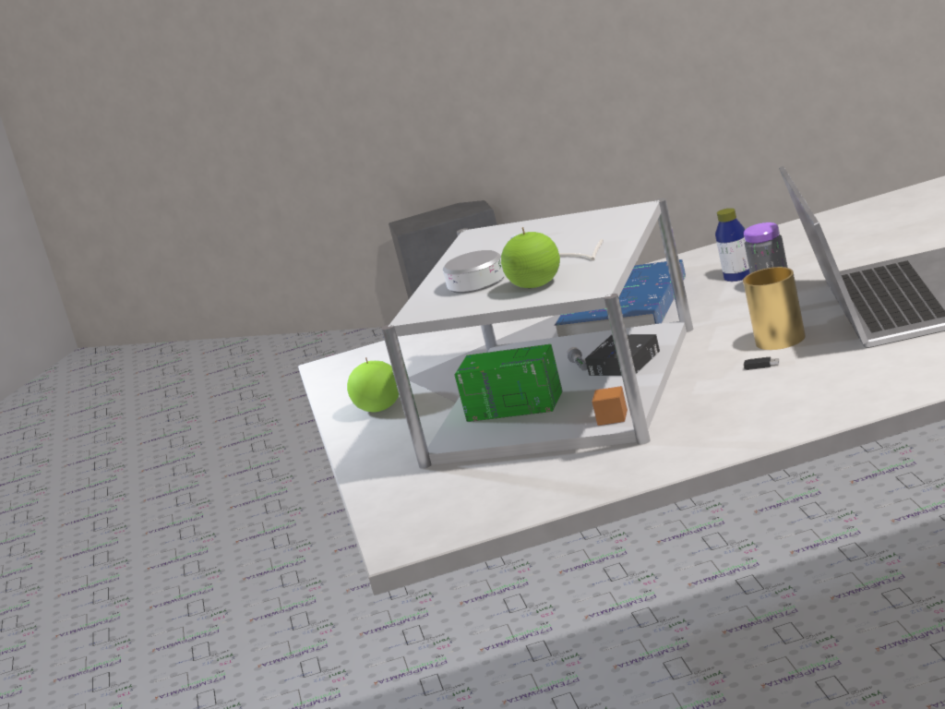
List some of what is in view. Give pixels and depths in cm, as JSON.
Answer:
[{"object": "bolt", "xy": [576, 357], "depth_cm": 276.8}, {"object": "can", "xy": [473, 271], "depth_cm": 257.3}]

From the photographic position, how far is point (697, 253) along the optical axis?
125.78 inches

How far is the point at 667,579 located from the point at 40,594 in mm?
1728

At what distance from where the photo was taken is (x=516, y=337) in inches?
118.68

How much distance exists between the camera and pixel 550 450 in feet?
8.356

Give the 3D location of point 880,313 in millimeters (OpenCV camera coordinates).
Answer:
(598, -60, 2698)

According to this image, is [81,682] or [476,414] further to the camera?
[81,682]

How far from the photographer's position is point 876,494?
4215 mm

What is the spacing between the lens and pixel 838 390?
2508 millimetres

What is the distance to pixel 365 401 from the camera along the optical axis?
110.82 inches

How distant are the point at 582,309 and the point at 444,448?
310mm

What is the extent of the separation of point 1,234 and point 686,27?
8.565 feet

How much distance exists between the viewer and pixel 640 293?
117.30 inches

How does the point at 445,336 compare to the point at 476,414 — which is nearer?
the point at 476,414

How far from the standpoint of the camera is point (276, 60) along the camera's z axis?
5.931 metres

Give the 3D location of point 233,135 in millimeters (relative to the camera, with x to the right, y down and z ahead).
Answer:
(-792, -728, 6121)

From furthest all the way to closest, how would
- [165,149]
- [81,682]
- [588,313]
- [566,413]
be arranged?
[165,149] > [81,682] > [588,313] > [566,413]

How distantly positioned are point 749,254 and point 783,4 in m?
2.424
